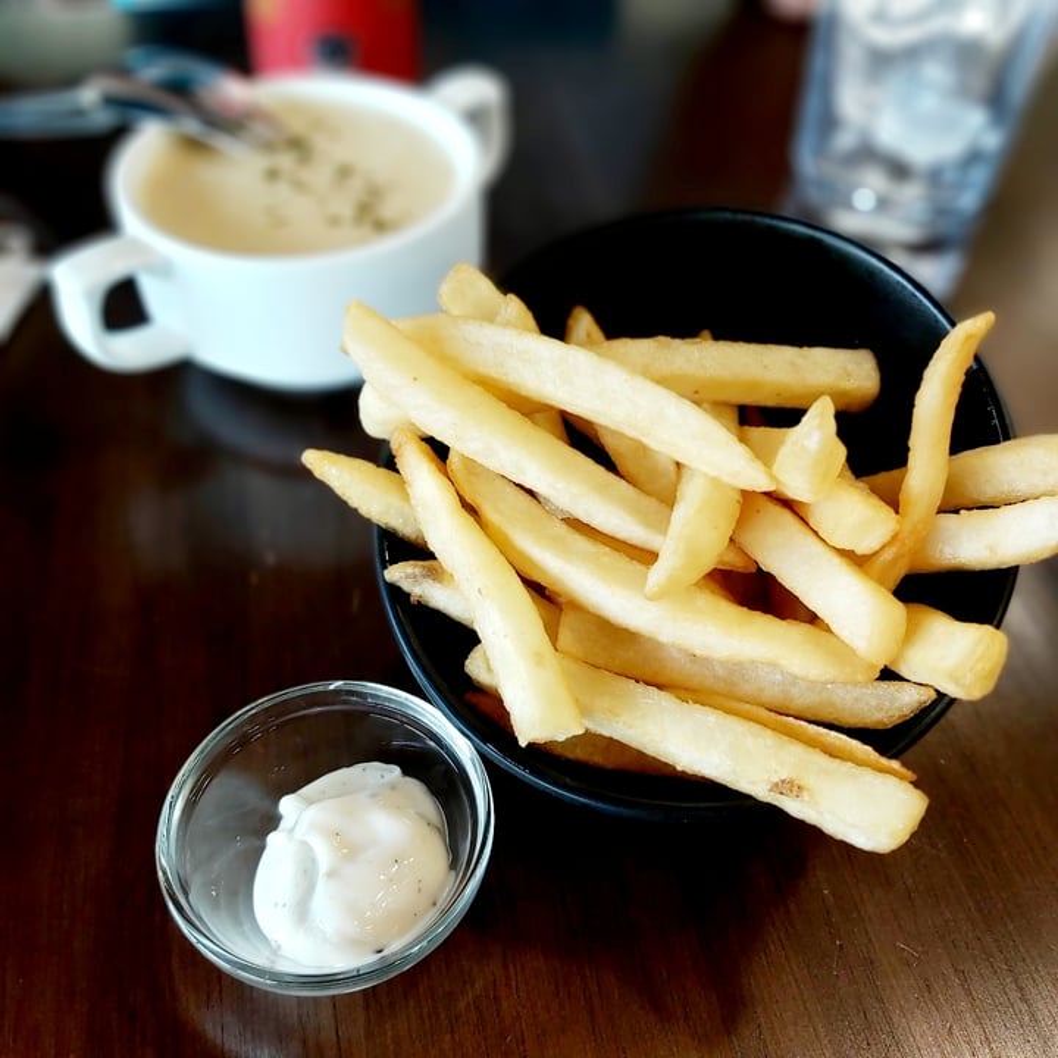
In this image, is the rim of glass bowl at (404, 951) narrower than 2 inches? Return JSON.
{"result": false}
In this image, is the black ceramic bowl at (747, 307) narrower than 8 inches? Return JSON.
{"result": true}
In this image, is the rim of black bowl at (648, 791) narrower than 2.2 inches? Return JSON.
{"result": false}
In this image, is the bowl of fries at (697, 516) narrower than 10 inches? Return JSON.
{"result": true}
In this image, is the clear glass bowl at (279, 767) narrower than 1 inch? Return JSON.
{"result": false}
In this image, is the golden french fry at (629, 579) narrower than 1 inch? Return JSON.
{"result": true}
